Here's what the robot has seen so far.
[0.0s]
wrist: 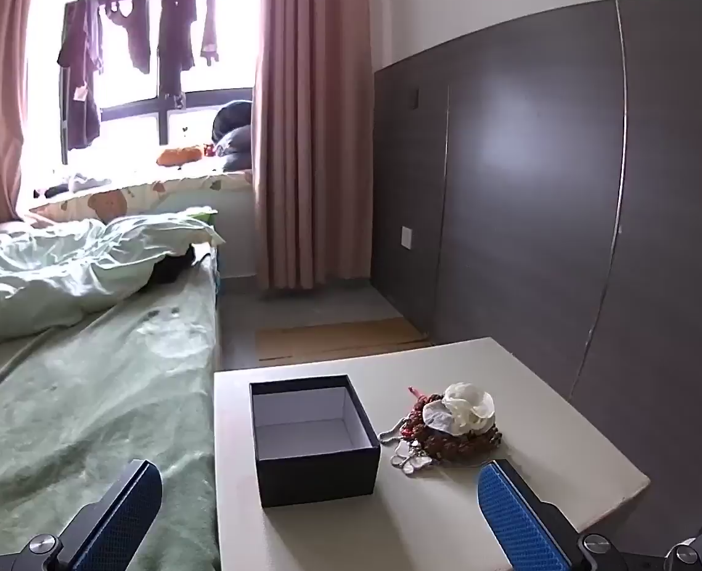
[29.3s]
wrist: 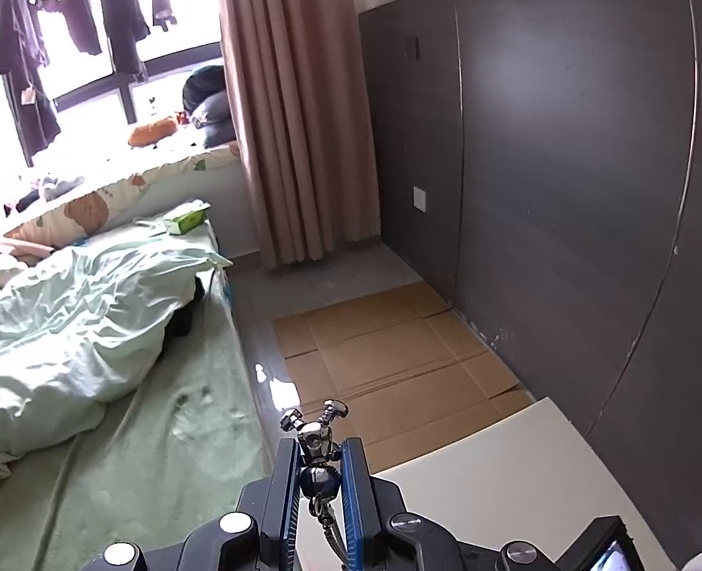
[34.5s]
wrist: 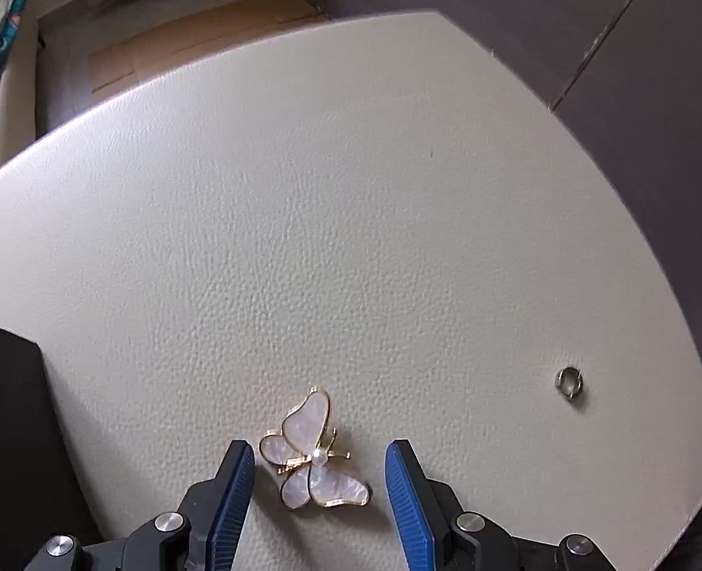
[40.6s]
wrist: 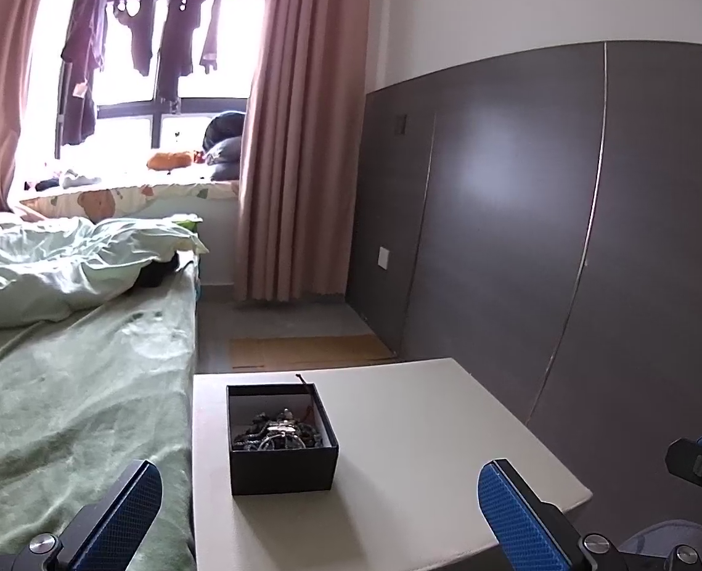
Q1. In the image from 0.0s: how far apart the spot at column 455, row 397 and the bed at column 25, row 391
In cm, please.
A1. 58.0 cm

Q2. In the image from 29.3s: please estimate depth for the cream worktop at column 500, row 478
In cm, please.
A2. 42.7 cm

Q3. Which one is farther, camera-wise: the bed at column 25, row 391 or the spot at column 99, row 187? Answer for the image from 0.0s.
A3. the spot at column 99, row 187

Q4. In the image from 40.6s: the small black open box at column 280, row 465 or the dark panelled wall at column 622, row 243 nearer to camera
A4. the small black open box

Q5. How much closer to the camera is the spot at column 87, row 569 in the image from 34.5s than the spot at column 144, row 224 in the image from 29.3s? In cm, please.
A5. 129.5 cm

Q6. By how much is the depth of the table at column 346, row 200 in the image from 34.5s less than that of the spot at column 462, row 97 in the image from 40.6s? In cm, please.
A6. 98.2 cm

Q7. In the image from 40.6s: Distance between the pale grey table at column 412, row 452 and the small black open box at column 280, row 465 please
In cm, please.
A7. 17.2 cm

